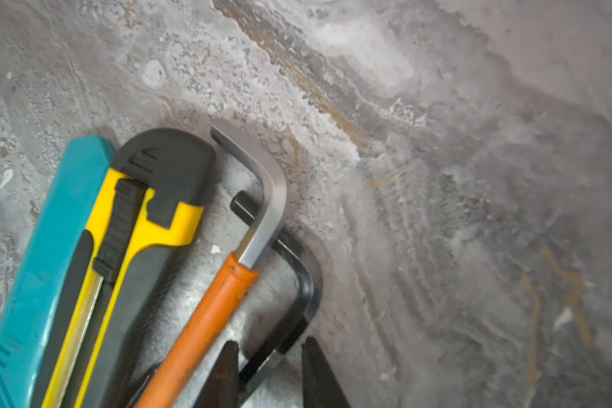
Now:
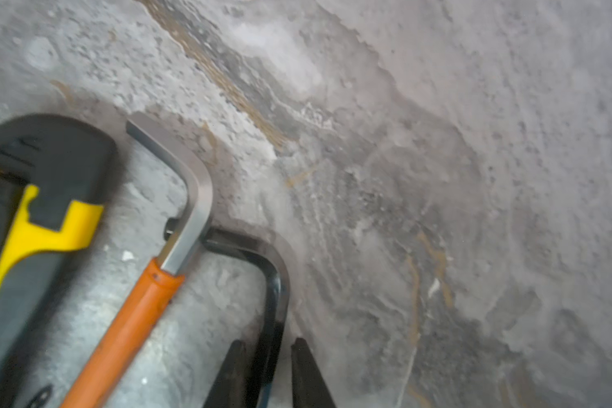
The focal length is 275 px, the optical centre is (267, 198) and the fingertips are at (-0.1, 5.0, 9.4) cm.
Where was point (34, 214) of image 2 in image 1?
[151, 213]
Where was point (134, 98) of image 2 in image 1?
[224, 106]
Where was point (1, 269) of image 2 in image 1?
[128, 258]
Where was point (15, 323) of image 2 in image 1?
[136, 303]
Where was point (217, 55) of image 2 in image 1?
[301, 58]
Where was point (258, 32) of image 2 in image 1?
[343, 31]
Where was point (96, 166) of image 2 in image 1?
[198, 172]
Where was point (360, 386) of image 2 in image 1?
out of view
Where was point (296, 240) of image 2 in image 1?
[380, 246]
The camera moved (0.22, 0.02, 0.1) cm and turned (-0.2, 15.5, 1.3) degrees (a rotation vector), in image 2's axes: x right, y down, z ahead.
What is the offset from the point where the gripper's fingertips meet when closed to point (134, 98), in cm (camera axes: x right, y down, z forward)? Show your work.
In image 1: (224, 106)
Lens distortion: small
Corrected for the turn = (224, 106) rotated by (0.2, -15.5, -1.3) degrees = (140, 99)
Disparity in x = 140 - 134 = 6 px, too small to triangulate
Depth by eye: about 9.6 cm
Right of the camera: about -4.6 cm
Down from the camera: about -3.3 cm
From the fingertips = (right, down, depth) - fingertips = (-4.6, -3.3, 9.6) - (-0.1, 5.0, 9.4) = (-4.5, -8.3, 0.2) cm
Between the fingers? no
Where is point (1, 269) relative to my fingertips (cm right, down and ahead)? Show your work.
In image 1: (128, 258)
Lens distortion: small, but non-square pixels can throw off triangulation
Depth by eye: about 7.7 cm
Right of the camera = (x - centre x) * depth / focal length = (1 - 267) * 7.7 / 275 = -7.4 cm
Down from the camera = (y - centre y) * depth / focal length = (269 - 198) * 7.7 / 275 = 2.0 cm
From the fingertips = (right, down, depth) - fingertips = (-7.4, 2.0, 7.7) - (-0.1, 5.0, 9.4) = (-7.3, -3.0, -1.7) cm
Between the fingers? no
